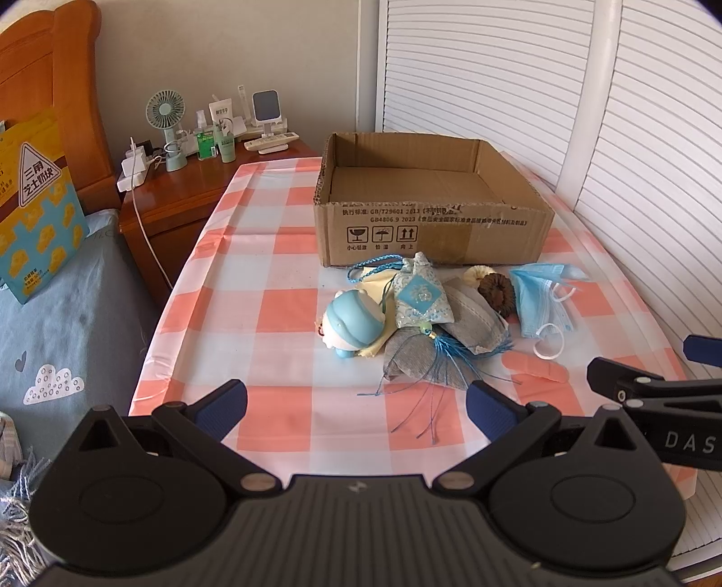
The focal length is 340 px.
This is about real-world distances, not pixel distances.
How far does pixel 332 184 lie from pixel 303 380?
302mm

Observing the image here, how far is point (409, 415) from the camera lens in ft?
0.775

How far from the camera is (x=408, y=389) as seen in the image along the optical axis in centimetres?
25.2

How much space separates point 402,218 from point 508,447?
0.264m

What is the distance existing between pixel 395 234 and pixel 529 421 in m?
0.261

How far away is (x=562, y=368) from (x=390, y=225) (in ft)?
0.684

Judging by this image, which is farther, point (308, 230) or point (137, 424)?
point (308, 230)

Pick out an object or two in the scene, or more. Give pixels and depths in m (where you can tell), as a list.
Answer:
- blue round plush (354,323): 0.246 m
- grey cover (59,316)
- brown scrunchie (497,294): 0.309 m
- blue face mask (542,303): 0.296 m
- wooden nightstand (181,190): 0.619 m

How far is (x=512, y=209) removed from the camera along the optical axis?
11.83 inches

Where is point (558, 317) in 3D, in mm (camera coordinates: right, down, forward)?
(202, 16, 296)

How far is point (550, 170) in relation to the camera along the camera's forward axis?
1.793 ft

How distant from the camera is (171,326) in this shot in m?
0.295

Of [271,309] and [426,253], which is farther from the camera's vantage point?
[426,253]

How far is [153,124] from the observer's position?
0.615 m

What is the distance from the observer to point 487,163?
470 millimetres

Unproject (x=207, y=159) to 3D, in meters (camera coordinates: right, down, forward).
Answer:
(-0.371, -0.350, 0.723)

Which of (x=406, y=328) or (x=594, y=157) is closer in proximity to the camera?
(x=406, y=328)

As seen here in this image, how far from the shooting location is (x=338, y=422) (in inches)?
9.17
